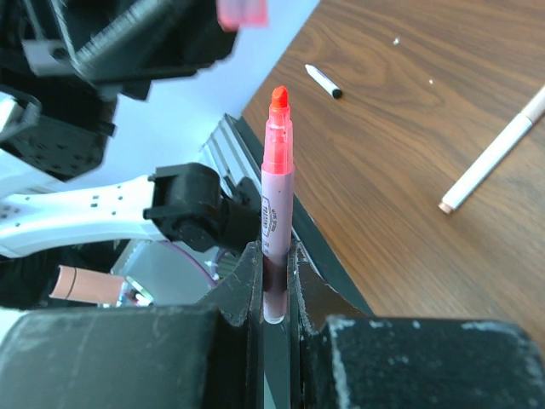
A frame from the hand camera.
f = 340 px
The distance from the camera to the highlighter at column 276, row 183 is 11cm.
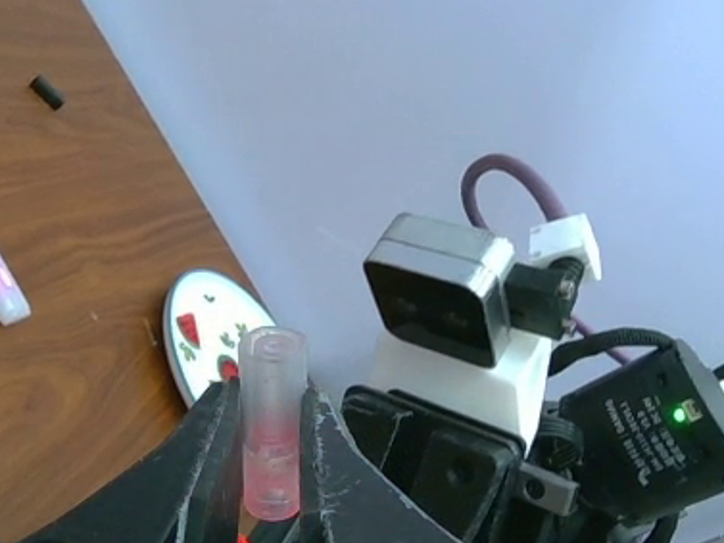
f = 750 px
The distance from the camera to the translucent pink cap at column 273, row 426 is 14cm.
